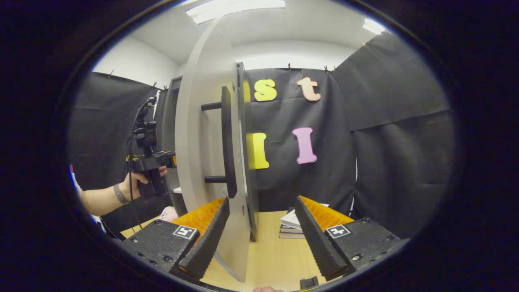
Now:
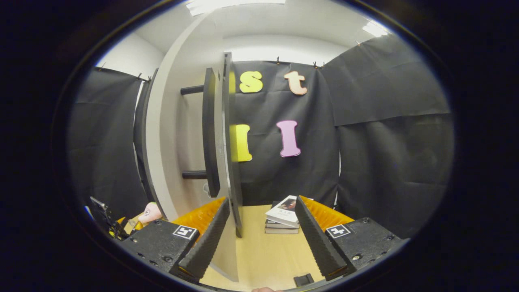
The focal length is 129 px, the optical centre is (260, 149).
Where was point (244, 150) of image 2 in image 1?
[261, 157]
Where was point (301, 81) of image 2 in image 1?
[313, 87]
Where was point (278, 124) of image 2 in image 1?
[294, 131]
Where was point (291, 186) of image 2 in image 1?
[308, 192]
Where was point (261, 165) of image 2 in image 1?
[278, 172]
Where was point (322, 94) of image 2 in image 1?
[336, 99]
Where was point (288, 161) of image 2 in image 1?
[305, 168]
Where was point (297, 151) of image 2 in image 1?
[314, 158]
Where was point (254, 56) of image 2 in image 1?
[266, 64]
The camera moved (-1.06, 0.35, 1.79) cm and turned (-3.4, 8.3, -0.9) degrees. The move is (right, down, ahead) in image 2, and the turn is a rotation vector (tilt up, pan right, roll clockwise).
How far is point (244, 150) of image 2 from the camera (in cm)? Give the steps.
Same point in image 1: (261, 157)
Lens distortion: small
Without the rotation = (261, 157) rotated by (3.4, -8.3, 0.9) degrees = (242, 149)
Parallax in x = 242 - 244 = -2 px, too small to triangulate
Depth ≈ 80.8 cm
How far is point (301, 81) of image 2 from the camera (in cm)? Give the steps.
Same point in image 1: (313, 87)
Lens distortion: too large to triangulate
Depth ≈ 83.1 cm
